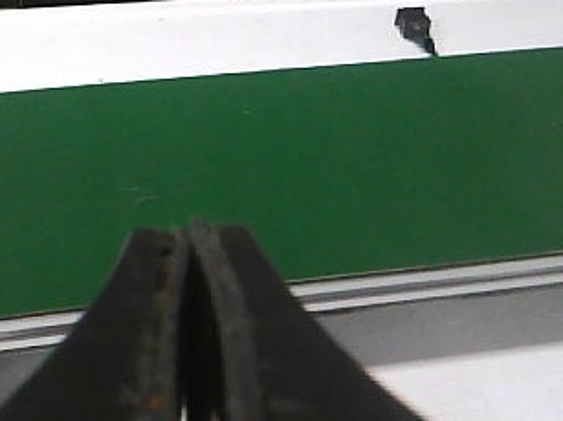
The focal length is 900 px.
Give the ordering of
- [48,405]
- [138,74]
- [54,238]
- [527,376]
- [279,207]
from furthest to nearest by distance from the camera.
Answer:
[138,74]
[527,376]
[279,207]
[54,238]
[48,405]

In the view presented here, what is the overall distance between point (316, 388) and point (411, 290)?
35.7 centimetres

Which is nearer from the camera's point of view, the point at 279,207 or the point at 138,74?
the point at 279,207

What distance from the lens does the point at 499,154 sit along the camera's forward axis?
19.00 inches

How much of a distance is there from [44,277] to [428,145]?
0.210 meters

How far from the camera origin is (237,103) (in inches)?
19.26

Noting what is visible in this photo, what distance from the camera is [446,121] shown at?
49.7 cm

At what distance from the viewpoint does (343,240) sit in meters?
0.431

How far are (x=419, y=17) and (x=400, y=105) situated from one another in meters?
0.199

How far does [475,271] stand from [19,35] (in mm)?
366

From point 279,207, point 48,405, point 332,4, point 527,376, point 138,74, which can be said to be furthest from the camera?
point 332,4

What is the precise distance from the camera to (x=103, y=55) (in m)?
0.616

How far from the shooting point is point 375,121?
49.1 centimetres

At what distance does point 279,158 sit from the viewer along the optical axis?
46.4 cm

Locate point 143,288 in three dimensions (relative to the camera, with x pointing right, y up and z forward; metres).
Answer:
(-0.015, -0.008, 0.097)

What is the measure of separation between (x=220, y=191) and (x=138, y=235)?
33.2cm

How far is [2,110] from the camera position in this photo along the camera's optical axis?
46.5 centimetres

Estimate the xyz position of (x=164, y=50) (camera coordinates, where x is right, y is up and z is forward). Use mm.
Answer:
(-83, 113, 629)

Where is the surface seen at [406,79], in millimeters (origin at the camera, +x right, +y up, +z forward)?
(71, 75, 518)

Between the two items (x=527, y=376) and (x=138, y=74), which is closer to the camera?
(x=527, y=376)

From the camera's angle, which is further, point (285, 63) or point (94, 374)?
point (285, 63)

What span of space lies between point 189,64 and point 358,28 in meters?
0.137

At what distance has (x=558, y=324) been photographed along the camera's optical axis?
504 mm
